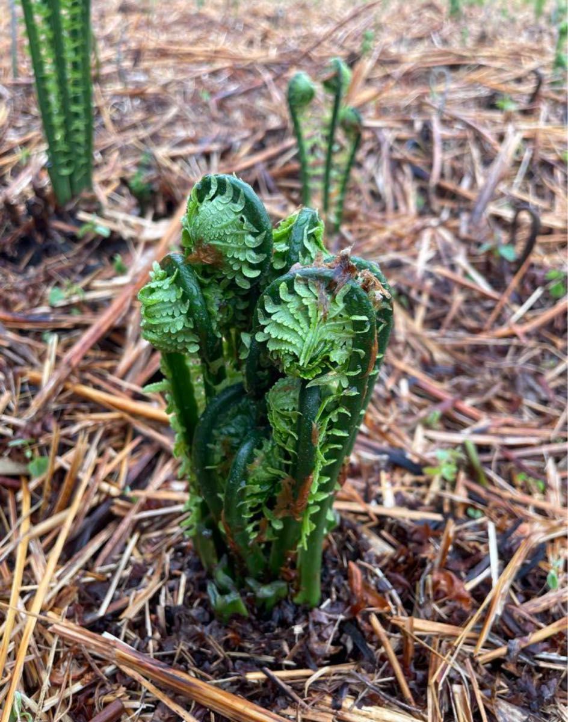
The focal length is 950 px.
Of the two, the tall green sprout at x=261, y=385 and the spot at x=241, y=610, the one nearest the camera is the tall green sprout at x=261, y=385.
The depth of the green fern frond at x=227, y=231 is 0.35 m.
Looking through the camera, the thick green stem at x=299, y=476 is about 0.37 m away.
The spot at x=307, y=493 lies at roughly 0.37 m from the camera.
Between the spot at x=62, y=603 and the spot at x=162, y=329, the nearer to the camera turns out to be the spot at x=162, y=329.
